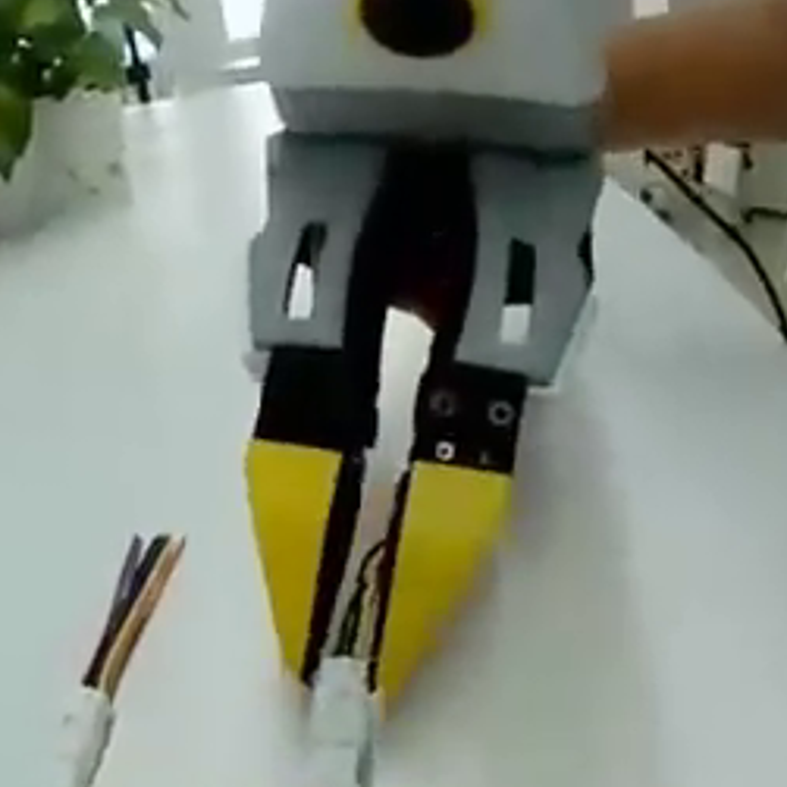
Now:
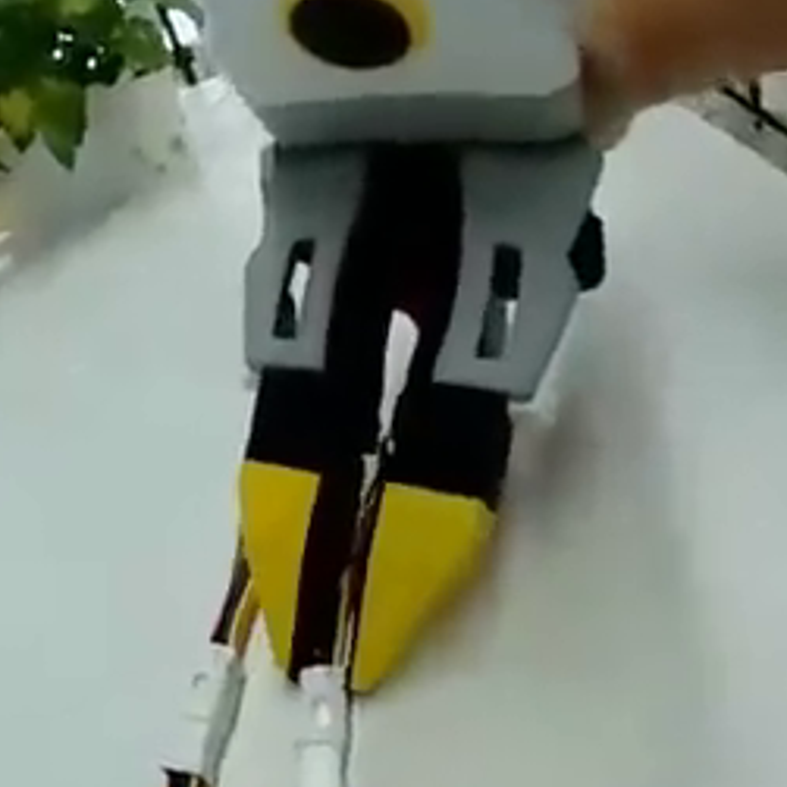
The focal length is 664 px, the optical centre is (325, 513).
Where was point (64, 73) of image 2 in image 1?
[17, 81]
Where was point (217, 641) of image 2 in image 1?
[89, 684]
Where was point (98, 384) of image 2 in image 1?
[6, 405]
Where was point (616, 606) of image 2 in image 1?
[485, 676]
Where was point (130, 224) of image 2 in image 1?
[59, 241]
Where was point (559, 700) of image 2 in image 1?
[421, 764]
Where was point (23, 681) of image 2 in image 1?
out of view
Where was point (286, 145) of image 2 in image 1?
moved
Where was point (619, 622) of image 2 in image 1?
[487, 691]
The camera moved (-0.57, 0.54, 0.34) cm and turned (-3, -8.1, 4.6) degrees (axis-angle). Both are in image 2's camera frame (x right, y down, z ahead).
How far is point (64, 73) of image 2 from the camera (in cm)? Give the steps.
Same point in image 1: (17, 81)
Lens distortion: too large to triangulate
Depth by eye ≈ 46.1 cm
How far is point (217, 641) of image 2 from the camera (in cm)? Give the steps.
Same point in image 1: (89, 684)
Lens distortion: too large to triangulate
Depth by eye ≈ 16.6 cm
